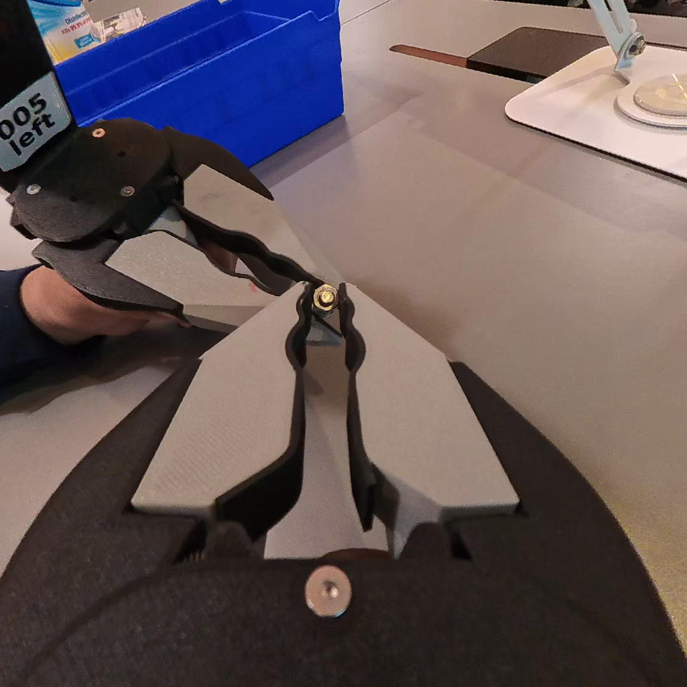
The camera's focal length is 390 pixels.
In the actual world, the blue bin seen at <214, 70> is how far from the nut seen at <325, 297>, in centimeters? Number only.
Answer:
28.5
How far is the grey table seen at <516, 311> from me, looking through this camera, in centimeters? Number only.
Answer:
23.9
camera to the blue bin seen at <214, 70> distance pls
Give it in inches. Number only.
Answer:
12.0
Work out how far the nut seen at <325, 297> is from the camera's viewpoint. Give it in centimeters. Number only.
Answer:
13.8
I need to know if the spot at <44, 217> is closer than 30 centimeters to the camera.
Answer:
yep
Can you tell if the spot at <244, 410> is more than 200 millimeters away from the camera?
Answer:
nope
